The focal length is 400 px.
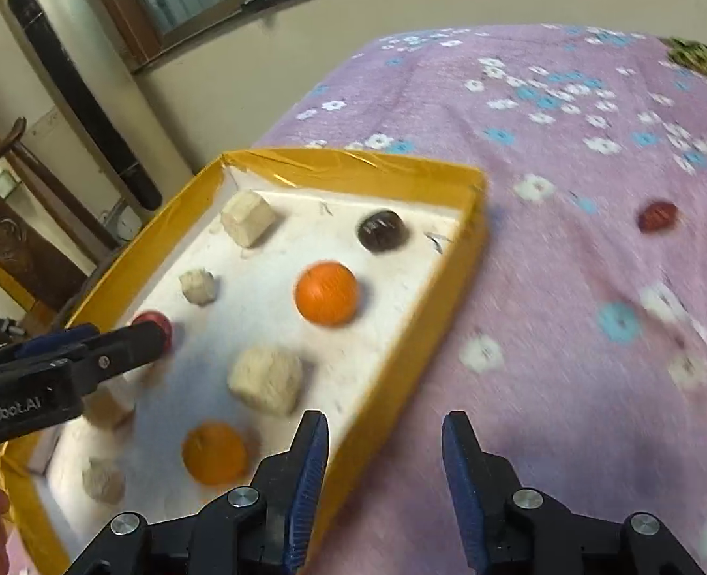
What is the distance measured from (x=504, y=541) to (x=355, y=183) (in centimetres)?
24.2

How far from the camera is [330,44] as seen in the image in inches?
47.80

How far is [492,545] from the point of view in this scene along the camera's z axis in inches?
2.44

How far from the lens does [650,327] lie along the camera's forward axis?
0.152m

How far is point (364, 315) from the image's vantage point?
0.712 feet

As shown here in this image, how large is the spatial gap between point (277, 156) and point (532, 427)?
25.3cm

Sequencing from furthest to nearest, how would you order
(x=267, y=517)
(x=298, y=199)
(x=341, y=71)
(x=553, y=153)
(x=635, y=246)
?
(x=341, y=71), (x=298, y=199), (x=553, y=153), (x=635, y=246), (x=267, y=517)

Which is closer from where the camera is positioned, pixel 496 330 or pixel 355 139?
pixel 496 330

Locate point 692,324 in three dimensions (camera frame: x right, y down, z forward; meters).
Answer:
(0.163, 0.015, 0.142)

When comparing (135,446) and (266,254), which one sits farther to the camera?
(266,254)

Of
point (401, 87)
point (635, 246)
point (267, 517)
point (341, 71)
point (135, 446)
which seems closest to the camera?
point (267, 517)

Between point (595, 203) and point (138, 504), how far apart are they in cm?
32.8

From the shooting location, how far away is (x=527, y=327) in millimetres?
181

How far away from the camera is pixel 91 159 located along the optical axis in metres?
1.530

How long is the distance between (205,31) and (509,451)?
175.1 cm

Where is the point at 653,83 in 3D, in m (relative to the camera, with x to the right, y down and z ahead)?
(0.304, -0.222, 0.290)

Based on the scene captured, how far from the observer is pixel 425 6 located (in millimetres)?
995

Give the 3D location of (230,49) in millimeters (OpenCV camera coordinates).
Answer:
(-502, -954, 1350)

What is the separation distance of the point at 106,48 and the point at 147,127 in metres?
0.462

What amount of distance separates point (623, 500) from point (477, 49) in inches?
18.50

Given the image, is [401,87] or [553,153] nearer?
[553,153]

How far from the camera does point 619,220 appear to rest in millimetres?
199

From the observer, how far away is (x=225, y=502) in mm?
73
